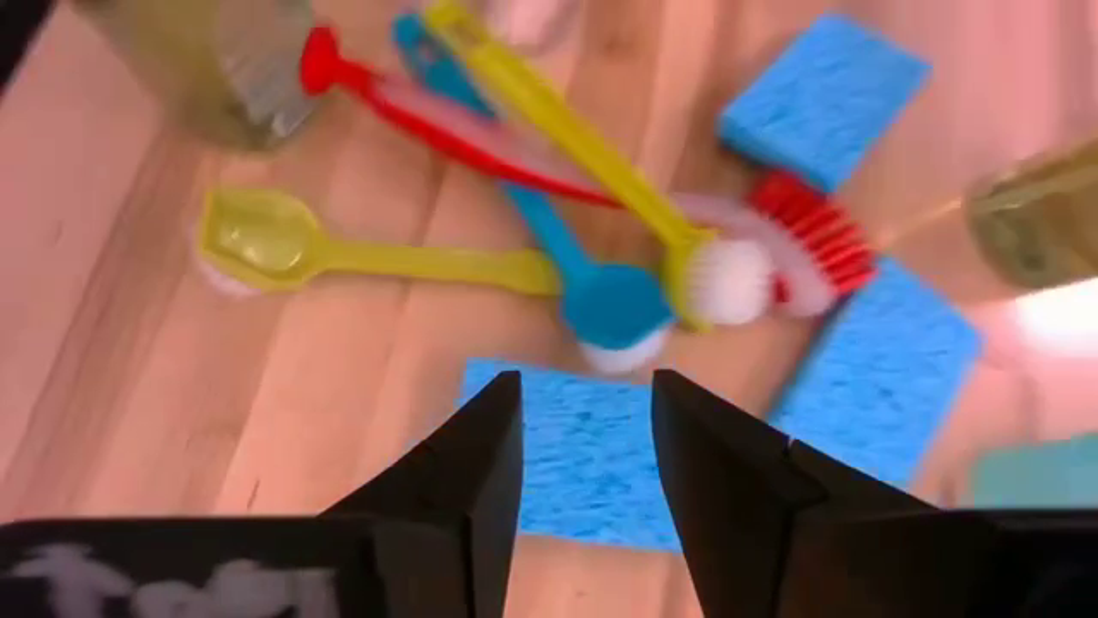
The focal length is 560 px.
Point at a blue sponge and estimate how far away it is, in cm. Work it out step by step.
Pixel: (810, 117)
Edges: (774, 63), (874, 142)
Size in pixels = sqrt((874 - 774)^2 + (142 - 63)^2) = 127 px
Real size ≈ 6.1 cm
Distance from the camera = focal length * real size / size in pixels = 560 * 6.1 / 127 = 26.9 cm
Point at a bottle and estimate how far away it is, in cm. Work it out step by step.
Pixel: (1031, 208)
Edges: (1026, 161), (1065, 284)
Size in pixels = sqrt((1065 - 1026)^2 + (284 - 161)^2) = 129 px
Real size ≈ 6.5 cm
Distance from the camera = focal length * real size / size in pixels = 560 * 6.5 / 129 = 28.2 cm
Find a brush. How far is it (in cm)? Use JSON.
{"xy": [620, 316], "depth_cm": 22.0}
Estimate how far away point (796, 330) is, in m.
0.262
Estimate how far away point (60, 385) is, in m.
0.209
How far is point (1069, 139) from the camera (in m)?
0.319
